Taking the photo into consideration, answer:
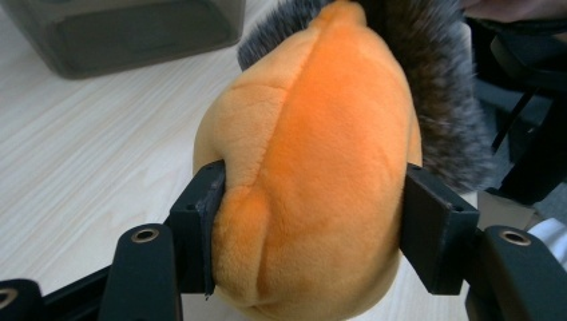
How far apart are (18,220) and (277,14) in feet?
0.70

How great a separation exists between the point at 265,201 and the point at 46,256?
185mm

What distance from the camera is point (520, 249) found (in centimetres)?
6.1

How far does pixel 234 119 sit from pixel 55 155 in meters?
0.21

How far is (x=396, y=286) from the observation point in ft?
0.64

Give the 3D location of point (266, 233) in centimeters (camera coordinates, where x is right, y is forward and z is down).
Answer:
(-0.4, 7.6, 1.9)

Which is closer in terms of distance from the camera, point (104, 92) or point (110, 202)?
point (110, 202)

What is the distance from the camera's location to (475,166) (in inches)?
5.74

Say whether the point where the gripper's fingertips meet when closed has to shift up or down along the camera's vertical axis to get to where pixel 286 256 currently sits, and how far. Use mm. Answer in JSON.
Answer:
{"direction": "down", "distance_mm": 18}

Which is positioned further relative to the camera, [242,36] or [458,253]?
[242,36]

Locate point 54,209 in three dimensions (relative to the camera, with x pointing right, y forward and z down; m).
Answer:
(-0.159, 0.200, 0.034)

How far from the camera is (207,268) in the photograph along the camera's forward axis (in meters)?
0.07

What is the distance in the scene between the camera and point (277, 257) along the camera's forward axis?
0.07 metres

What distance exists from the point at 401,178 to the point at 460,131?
0.248ft

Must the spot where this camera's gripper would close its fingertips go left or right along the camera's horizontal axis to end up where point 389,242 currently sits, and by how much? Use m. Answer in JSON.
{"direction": "right", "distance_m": 0.021}

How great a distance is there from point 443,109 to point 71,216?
23.8 centimetres

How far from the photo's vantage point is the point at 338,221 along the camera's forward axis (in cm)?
7.5

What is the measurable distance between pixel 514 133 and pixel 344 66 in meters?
1.54

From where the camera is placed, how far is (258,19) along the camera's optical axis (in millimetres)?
375

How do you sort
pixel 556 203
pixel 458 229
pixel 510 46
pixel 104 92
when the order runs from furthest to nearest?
pixel 556 203 > pixel 510 46 > pixel 104 92 > pixel 458 229

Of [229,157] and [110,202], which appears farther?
[110,202]

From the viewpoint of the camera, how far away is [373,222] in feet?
0.26

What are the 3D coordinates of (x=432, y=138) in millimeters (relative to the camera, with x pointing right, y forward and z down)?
(75, 144, -11)

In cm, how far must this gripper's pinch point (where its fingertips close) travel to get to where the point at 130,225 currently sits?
14.9

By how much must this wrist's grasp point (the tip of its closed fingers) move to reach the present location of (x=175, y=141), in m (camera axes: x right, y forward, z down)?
(-0.101, 0.133, -0.023)

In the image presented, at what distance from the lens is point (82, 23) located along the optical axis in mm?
241

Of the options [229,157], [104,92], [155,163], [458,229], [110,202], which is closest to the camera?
[458,229]
